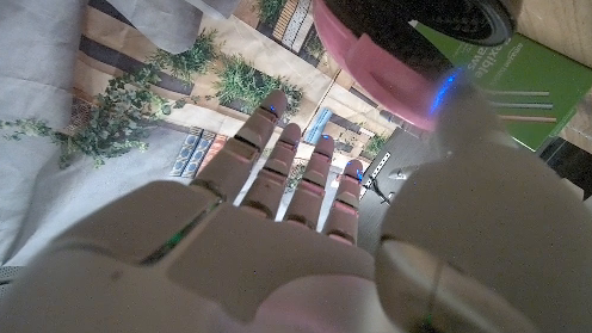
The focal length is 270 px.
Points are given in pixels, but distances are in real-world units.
distance from the point at 12,160 to the point at 346,156 is roughly 89 cm
From the viewpoint of this photo, the point at 341,128 is 93 cm away.
The range from the camera to the point at 275,23 is 61 cm.
Comparing how far the point at 148,136 and the point at 162,24 are from the camera, the farther is the point at 148,136.
